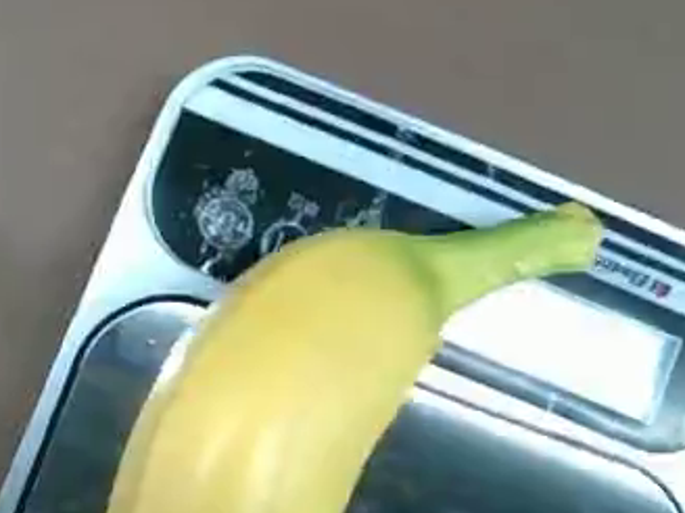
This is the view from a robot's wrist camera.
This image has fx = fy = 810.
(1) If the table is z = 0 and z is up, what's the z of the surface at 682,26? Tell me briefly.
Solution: Its height is 0 mm.
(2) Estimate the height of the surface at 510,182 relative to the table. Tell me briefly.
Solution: It's 23 mm up.
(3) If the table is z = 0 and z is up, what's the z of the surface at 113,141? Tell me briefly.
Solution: It's 0 mm up.
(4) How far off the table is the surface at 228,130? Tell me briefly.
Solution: Its height is 22 mm.
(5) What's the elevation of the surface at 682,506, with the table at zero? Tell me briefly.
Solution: It's 22 mm up.
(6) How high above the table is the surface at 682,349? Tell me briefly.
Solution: It's 20 mm up.
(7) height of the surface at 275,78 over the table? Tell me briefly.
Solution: It's 21 mm up.
